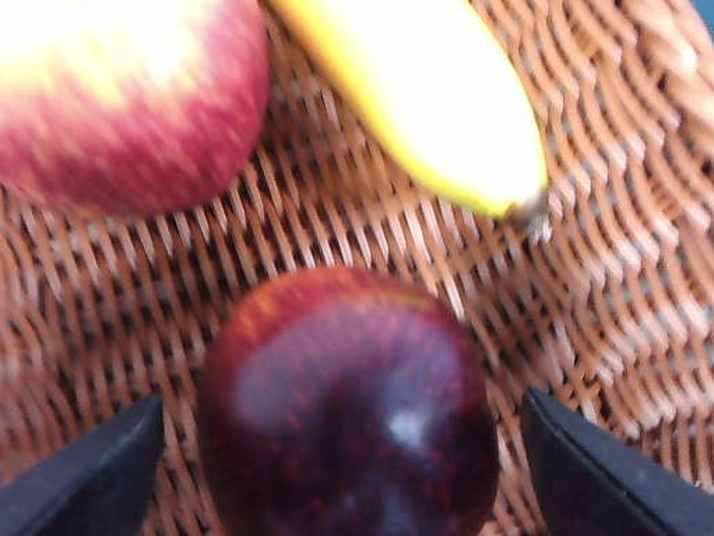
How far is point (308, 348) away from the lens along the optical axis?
11.0 cm

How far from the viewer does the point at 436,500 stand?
10.9 centimetres

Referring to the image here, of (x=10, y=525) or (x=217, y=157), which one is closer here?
(x=10, y=525)

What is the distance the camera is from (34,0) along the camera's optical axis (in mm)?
112

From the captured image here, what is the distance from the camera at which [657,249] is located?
144mm

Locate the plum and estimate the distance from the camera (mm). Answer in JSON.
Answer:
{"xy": [348, 426], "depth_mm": 107}

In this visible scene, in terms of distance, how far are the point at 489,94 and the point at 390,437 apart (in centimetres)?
7.8

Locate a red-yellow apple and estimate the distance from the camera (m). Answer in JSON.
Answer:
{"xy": [90, 55], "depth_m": 0.112}

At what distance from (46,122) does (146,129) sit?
0.017 m

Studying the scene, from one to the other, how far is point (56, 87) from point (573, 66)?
11.2 cm

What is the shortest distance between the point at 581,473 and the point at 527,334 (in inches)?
3.04

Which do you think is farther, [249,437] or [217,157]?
[217,157]

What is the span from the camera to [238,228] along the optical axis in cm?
17.4

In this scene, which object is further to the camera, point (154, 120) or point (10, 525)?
point (154, 120)

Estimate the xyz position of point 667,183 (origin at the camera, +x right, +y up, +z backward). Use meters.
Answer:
(0.066, 0.018, -0.137)

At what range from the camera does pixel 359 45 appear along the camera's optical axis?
145 mm

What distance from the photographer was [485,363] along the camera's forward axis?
6.72 inches

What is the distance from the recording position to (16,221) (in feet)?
0.550

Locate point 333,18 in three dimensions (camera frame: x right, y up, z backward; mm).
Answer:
(-6, 58, -147)

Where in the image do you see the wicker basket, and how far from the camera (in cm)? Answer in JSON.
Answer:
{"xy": [669, 201], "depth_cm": 13.9}

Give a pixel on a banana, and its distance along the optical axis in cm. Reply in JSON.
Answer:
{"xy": [404, 62], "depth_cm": 14.3}
